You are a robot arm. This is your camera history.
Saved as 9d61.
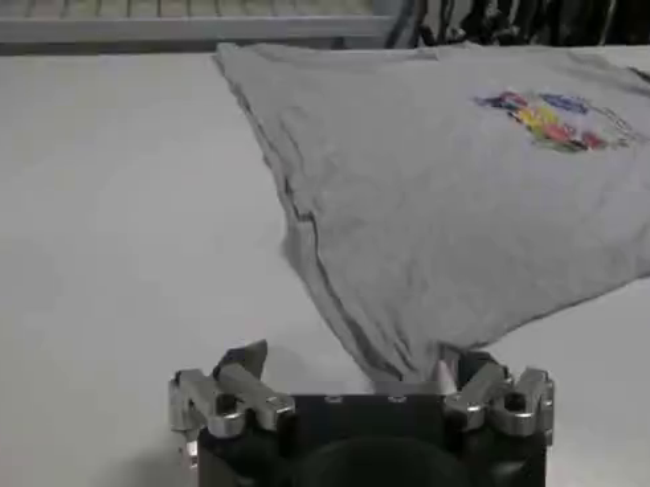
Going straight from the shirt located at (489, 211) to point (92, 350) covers 27.1 centimeters.
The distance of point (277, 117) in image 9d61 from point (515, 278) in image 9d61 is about 25.1 centimeters.
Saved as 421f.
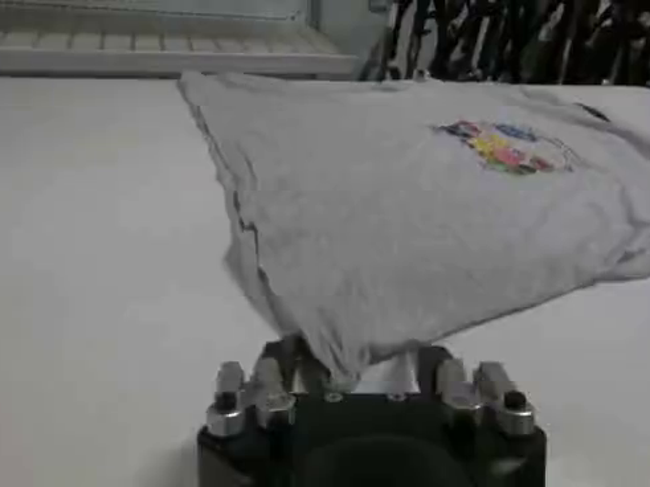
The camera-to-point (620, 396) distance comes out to 22.1 centimeters.
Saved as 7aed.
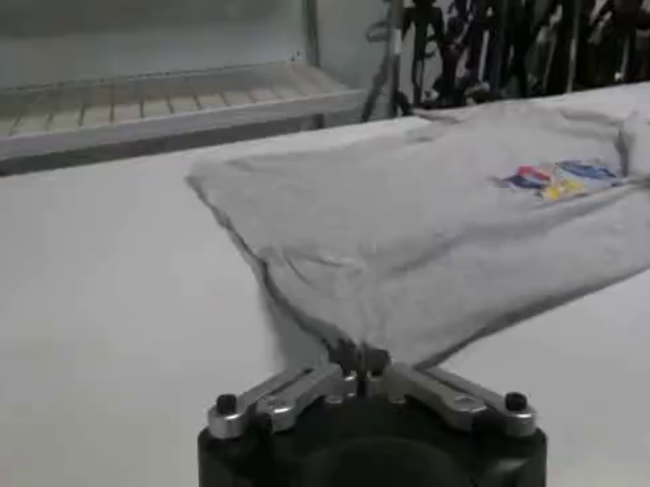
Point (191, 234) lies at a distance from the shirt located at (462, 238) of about 23.1 centimeters.
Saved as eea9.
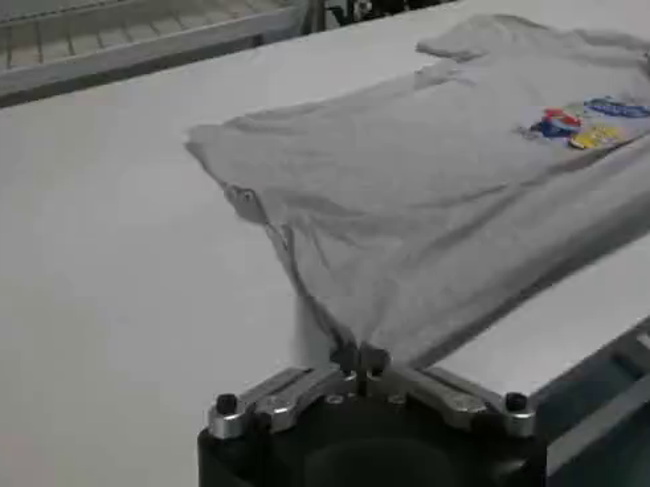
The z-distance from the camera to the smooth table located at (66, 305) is 29.7 centimeters.
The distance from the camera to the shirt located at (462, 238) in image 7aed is 35.8 centimeters.
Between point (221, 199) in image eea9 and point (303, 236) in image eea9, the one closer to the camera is point (303, 236) in image eea9.
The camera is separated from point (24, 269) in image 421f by 24.6 centimeters.
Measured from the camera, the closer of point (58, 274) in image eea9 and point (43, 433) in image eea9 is point (43, 433) in image eea9.
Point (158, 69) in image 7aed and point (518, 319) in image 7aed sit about 116.6 centimeters from each other.
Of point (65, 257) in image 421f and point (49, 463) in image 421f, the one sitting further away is point (65, 257) in image 421f.
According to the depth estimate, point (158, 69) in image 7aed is 116.4 centimeters from the camera.
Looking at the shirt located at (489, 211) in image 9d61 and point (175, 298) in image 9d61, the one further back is the shirt located at (489, 211) in image 9d61.
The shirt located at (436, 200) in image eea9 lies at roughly 34.9 centimeters from the camera.
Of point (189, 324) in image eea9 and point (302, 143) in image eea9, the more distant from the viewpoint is point (302, 143) in image eea9.
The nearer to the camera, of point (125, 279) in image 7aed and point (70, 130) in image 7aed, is point (125, 279) in image 7aed.
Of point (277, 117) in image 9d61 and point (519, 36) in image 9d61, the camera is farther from point (519, 36) in image 9d61.
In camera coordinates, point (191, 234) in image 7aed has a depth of 38.3 centimeters.
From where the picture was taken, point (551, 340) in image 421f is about 24.3 centimeters away.
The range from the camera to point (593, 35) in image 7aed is 140.1 centimeters.
